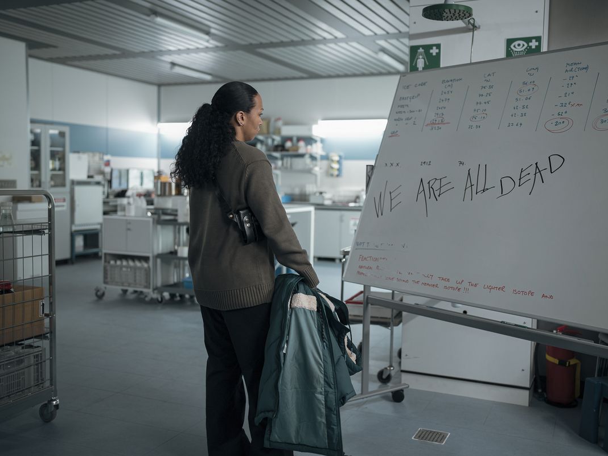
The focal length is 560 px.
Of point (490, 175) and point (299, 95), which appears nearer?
point (490, 175)

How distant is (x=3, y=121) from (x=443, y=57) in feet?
18.5

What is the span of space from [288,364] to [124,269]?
13.8 ft

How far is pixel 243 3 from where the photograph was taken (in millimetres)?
5664

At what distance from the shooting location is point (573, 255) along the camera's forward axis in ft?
6.67

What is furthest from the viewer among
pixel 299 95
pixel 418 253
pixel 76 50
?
pixel 299 95

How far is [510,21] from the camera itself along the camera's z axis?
3.13 metres

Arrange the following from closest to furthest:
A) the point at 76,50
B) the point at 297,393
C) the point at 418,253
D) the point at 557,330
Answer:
the point at 297,393 → the point at 418,253 → the point at 557,330 → the point at 76,50

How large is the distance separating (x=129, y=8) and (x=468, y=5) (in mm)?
3895

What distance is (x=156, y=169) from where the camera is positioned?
10.7m

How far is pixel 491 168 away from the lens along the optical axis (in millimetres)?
2373

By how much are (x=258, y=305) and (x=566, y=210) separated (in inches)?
47.4

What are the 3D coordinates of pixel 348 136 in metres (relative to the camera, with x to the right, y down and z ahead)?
(0.74, -1.53, 9.42)

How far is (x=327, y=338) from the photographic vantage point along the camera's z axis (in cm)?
212

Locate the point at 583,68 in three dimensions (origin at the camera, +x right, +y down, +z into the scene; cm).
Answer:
(111, -63, 222)

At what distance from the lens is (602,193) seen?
202 cm

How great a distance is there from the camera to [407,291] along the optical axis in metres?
2.48

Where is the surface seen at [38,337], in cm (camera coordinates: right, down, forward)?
(-139, 58, 298)

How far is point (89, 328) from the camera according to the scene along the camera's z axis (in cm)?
472

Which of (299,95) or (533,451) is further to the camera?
(299,95)

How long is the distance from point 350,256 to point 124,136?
321 inches

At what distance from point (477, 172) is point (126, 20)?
520 cm

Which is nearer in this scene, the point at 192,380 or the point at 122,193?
the point at 192,380
